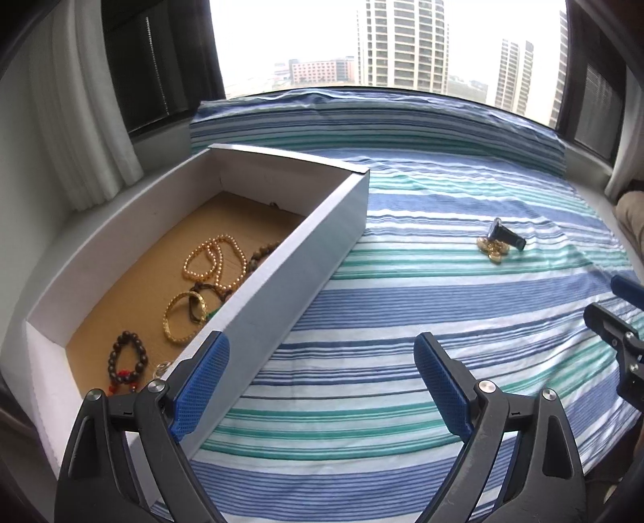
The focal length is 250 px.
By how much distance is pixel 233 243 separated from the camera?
355 millimetres

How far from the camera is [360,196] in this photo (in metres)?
0.291

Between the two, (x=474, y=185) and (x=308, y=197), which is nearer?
(x=308, y=197)

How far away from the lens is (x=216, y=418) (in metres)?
0.188

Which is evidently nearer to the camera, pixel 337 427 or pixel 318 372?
pixel 337 427

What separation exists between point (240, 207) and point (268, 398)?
1.055 ft

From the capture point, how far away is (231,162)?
39.1cm

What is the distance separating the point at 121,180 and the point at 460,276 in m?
0.914

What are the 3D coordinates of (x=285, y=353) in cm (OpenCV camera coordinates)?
(-3.6, 9.1, 24.7)

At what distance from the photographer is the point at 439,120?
50.9 cm

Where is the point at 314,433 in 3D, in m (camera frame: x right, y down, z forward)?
(-0.005, 0.153, 0.191)

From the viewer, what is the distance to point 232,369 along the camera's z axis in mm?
188

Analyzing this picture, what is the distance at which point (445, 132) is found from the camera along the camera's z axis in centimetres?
52.7

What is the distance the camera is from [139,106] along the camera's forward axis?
561 mm

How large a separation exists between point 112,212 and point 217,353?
697mm

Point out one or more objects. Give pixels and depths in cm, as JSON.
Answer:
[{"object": "white box", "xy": [281, 258], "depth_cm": 20.0}]

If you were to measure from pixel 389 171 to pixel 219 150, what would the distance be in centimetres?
33.6

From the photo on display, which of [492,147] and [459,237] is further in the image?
[492,147]
